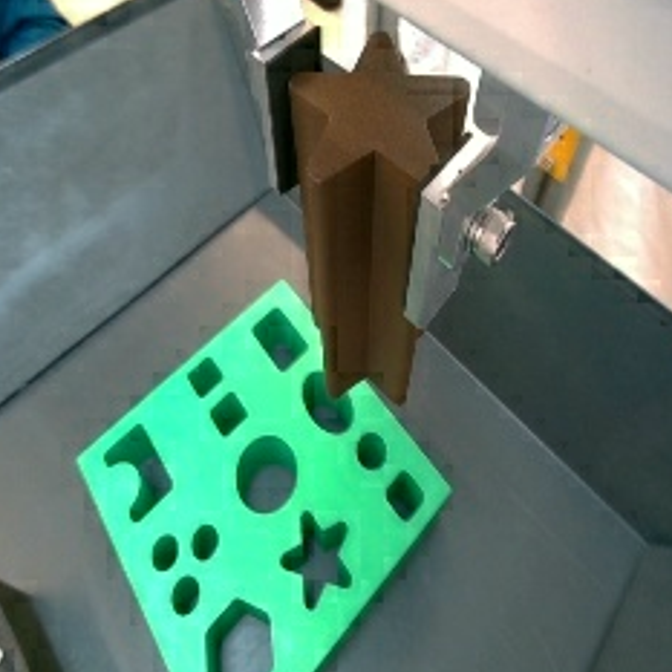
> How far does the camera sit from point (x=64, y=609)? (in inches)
Approx. 15.0 inches
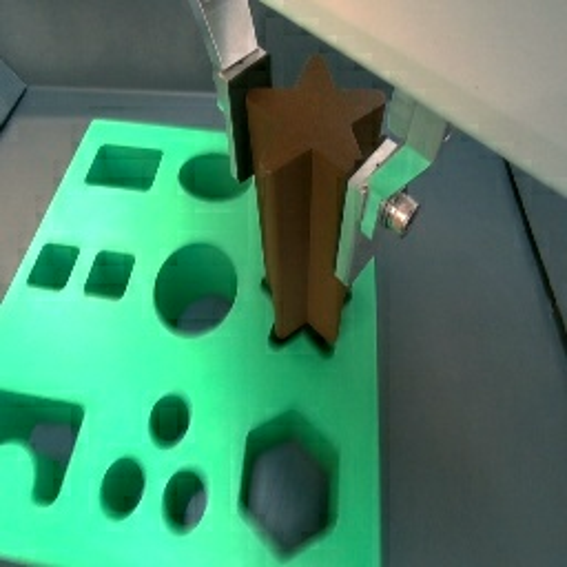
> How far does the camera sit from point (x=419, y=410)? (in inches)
Approx. 9.2 inches
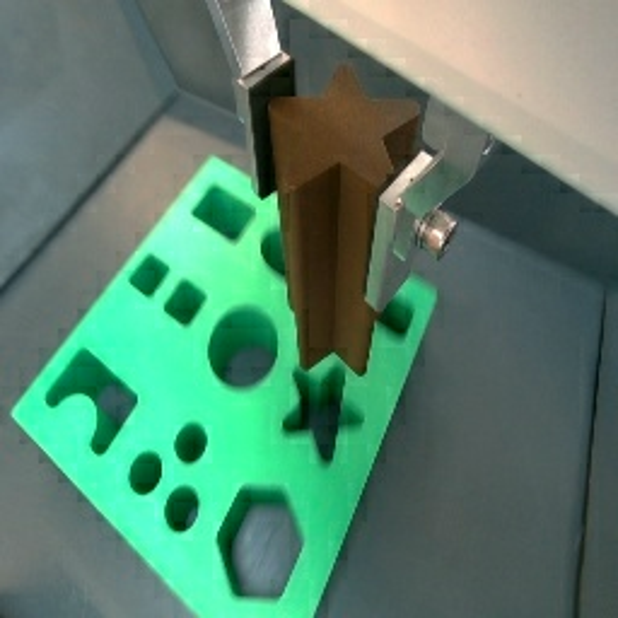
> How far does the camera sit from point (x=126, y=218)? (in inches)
Approx. 15.8 inches
